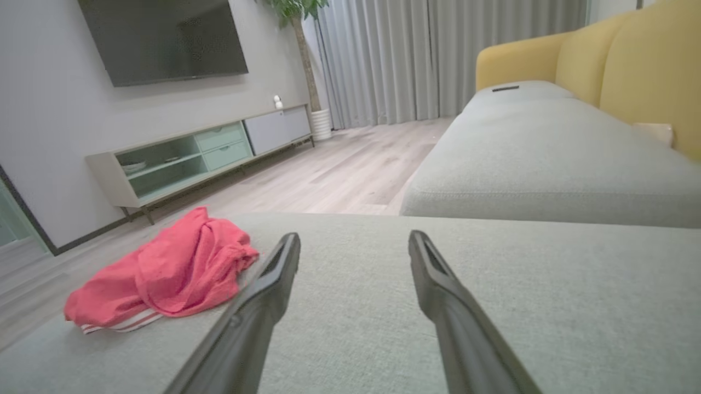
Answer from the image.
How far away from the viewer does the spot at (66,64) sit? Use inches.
60.7 in
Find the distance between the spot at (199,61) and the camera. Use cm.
222.5 cm
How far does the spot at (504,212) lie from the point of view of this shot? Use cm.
51.1 cm
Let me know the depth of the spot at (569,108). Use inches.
36.6 in
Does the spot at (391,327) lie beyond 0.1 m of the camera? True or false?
True
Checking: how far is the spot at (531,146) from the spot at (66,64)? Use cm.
246.8 cm
